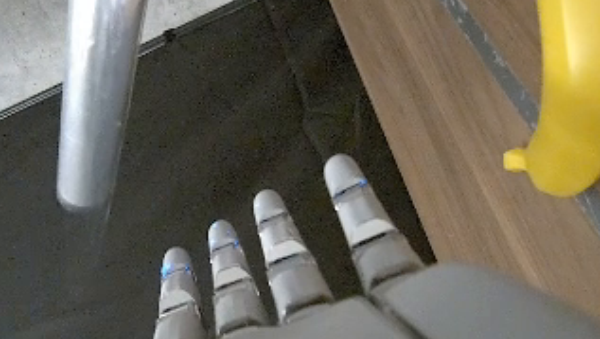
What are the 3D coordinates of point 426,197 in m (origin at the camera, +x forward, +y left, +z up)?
(0.565, -0.140, -0.035)

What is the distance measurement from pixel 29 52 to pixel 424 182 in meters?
0.982

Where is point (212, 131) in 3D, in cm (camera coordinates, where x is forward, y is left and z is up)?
(76.2, 15.8, 6.4)

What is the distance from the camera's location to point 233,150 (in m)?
0.726

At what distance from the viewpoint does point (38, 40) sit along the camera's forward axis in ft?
3.204

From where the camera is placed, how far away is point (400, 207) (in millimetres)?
618

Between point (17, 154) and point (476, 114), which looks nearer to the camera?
point (476, 114)

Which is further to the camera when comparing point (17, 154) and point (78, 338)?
point (17, 154)

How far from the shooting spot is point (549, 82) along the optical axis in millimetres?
256

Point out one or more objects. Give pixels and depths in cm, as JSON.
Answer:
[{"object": "toy banana", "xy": [587, 38], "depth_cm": 23.7}]

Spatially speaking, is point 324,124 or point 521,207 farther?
point 324,124

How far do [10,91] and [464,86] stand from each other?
1.128m

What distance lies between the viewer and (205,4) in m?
1.059

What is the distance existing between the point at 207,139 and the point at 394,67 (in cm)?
32.0

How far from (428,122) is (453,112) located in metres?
0.064

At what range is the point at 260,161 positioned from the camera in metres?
0.702

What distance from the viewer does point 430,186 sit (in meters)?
0.546

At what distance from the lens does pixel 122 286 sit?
58.4cm
